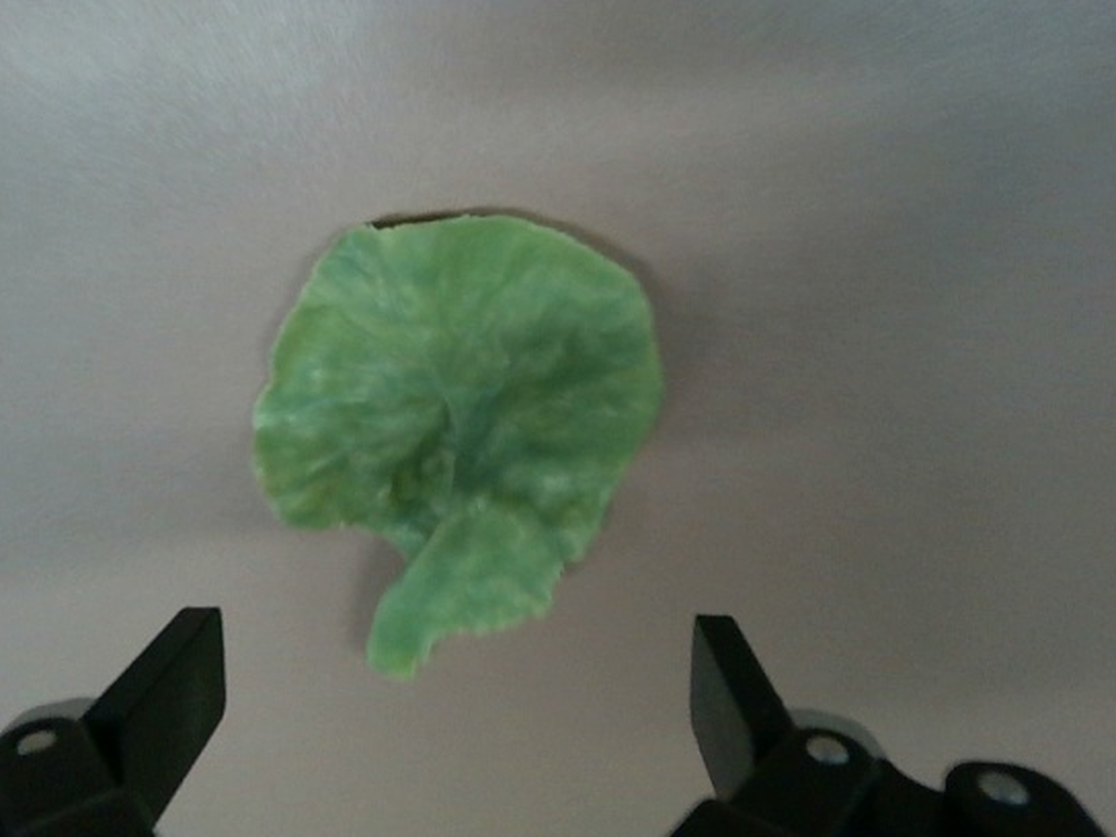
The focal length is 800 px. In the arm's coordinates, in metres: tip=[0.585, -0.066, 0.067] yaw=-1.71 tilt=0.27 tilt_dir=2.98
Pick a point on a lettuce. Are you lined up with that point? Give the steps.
Lettuce: pixel (458, 417)
Going straight down, the gripper lands at: (473, 484)
Error right in the image ~ -0.004 m
Error up in the image ~ 0.022 m
Image right, in the arm's axes = (cos(yaw), sin(yaw)) = (cos(-1.71), sin(-1.71)) = (-0.139, -0.990)
Image up, in the arm's axes = (-sin(yaw), cos(yaw)) = (0.990, -0.139)
Move = error right * image right + error up * image up = -0.004 * (-0.139, -0.990) + 0.022 * (0.990, -0.139) = (0.022, 0.001) m
Target = tip + move = (0.585, -0.066) + (0.022, 0.001) = (0.607, -0.065) m
Distance to move = sqrt(0.022**2 + 0.001**2) = 0.022 m
Lined up (within 0.02 m)? 0.022 >= 0.02, so no
